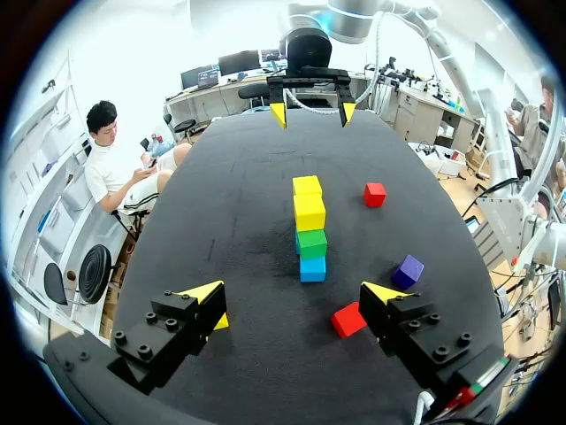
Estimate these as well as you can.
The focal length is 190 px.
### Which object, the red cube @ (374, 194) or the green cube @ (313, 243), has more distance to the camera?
Probably the red cube.

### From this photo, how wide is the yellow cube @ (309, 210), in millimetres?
31 millimetres, roughly.

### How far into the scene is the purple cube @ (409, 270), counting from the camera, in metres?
Estimated at 0.196 metres.

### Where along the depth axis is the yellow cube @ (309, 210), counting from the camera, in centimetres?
Its depth is about 19.3 centimetres.

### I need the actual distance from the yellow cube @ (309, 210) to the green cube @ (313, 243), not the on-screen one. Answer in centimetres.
Roughly 3.6 centimetres.

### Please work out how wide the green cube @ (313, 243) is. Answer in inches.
Maybe 1.2 inches.

